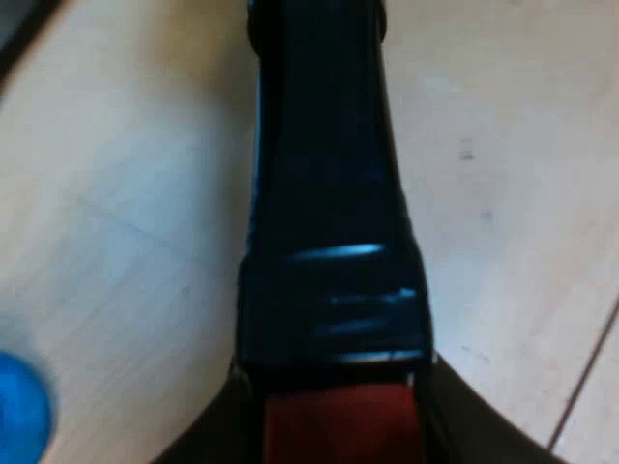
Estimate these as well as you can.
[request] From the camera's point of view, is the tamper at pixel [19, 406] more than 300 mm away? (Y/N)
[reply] N
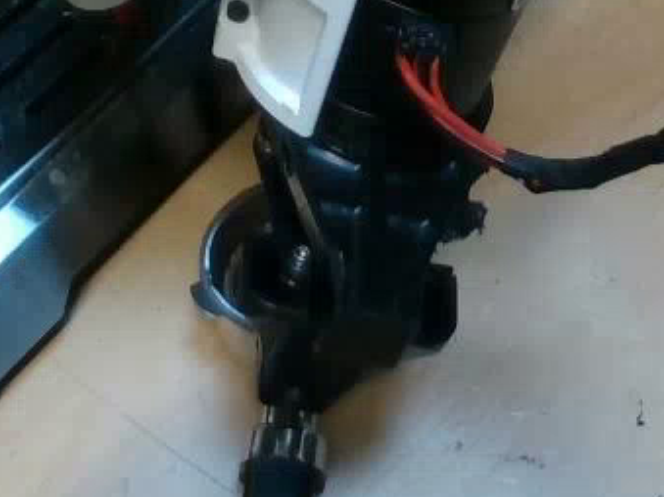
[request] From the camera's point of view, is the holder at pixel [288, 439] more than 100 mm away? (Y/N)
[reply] Y
